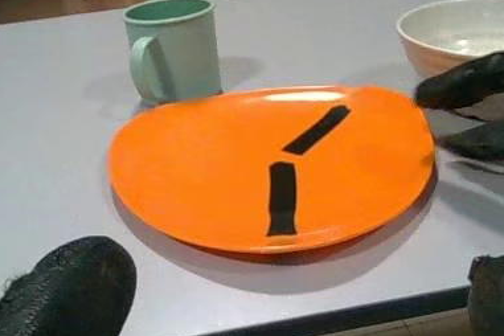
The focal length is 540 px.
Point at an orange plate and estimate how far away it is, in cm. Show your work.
Position in the image: (278, 171)
Endpoints: (113, 189), (433, 153)
Span in the image = sqrt((433 - 113)**2 + (189 - 153)**2) = 322 px
Real span ~ 21.2 cm
Distance = focal length * real span / span in the image = 540 * 21.2 / 322 = 35.6 cm
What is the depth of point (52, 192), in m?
0.376
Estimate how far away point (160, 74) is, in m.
0.459
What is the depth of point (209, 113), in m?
0.447
